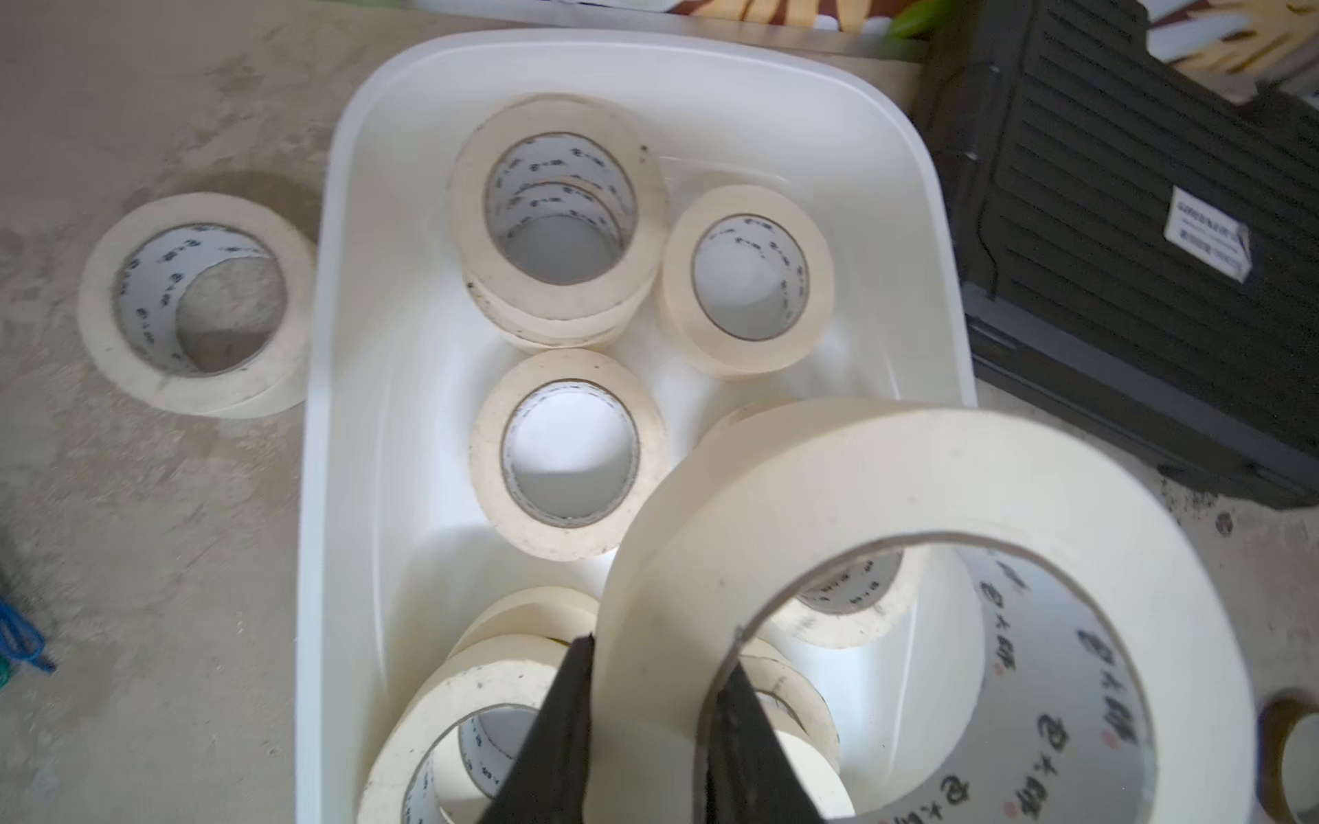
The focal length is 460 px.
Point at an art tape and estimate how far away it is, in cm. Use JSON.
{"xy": [560, 502], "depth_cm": 29.6}
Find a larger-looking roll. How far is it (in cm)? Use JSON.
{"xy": [556, 181], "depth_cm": 28.2}
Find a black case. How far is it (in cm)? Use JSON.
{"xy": [1170, 356], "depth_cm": 29.8}
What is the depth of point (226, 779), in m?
0.253
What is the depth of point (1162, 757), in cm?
7.7
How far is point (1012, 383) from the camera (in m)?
0.331
